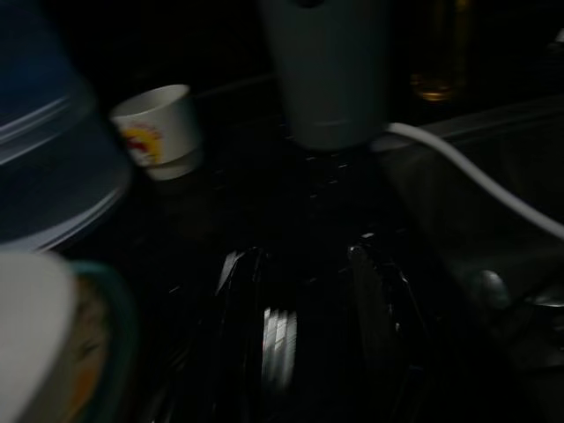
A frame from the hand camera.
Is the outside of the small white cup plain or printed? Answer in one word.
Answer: Printed
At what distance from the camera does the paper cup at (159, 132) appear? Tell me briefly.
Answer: It's 14.3 inches away.
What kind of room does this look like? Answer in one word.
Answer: Kitchen
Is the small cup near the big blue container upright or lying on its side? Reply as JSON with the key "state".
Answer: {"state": "upright"}
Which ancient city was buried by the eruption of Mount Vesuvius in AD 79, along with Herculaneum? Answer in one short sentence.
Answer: The city was Pompeii.
